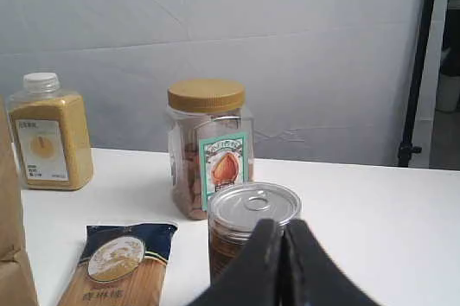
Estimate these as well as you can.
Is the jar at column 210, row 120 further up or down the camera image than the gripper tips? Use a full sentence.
In the camera image, the jar at column 210, row 120 appears further up.

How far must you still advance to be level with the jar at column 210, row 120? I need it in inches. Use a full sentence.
Ignoring sideways offset, the jar at column 210, row 120 is ahead of the fingertips along the approach axis by 15.0 inches.

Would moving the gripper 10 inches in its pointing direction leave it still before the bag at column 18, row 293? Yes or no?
no

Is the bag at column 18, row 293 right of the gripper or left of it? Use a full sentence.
In the photo, the bag at column 18, row 293 is found to the left of the gripper.

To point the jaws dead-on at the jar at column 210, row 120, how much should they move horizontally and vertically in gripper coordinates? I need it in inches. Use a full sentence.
To center the jar at column 210, row 120 on the tool axis, the gripper moves 2.9 inches left and 2.6 inches down.

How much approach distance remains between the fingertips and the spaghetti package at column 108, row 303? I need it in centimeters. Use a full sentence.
In the gripper's forward direction, the gap from the tips to the spaghetti package at column 108, row 303 measures 19.7 centimeters.

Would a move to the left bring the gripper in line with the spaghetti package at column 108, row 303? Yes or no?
yes

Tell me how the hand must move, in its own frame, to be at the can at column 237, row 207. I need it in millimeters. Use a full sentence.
In the end effector's own frame, reaching the can at column 237, row 207 takes a move of 30 millimeters left, 86 millimeters down and 204 millimeters forward.

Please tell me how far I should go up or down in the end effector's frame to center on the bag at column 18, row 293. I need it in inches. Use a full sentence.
In gripper coordinates, the vertical correction needed to align with the bag at column 18, row 293 is 6.5 inches down.

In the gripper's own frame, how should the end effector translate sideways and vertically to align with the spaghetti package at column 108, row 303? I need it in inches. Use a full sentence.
The sideways and vertical offset from the gripper's axis to the spaghetti package at column 108, row 303 is 5.5 inches left and 6.8 inches down.

